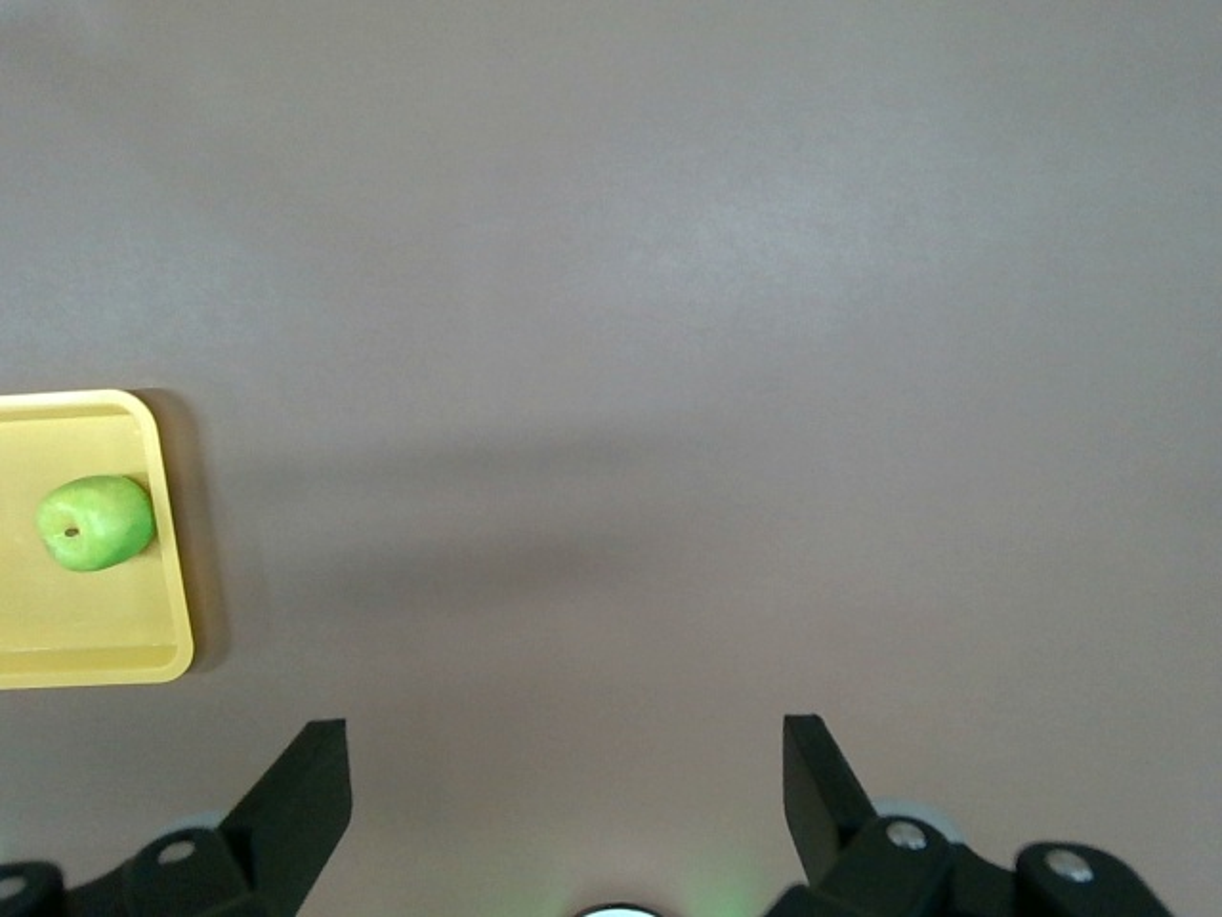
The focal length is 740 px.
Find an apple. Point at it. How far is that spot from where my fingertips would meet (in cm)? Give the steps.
Where the fingertips would meet: at (566, 730), depth ~ 16.4 cm
Apple: at (94, 520), depth ~ 59.2 cm
Ahead = object depth - fingertip depth = 59.2 - 16.4 = 42.8 cm
Right of the fingertips ~ -41.0 cm
Down from the fingertips ~ -1.2 cm
Total distance = sqrt(ahead**2 + right**2 + down**2) = sqrt(42.8**2 + (-41.0)**2 + (-1.2)**2) = 59.3 cm
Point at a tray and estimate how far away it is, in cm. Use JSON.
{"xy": [94, 648], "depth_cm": 68.5}
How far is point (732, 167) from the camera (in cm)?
58.6
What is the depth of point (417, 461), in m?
0.642
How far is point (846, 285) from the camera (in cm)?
59.8
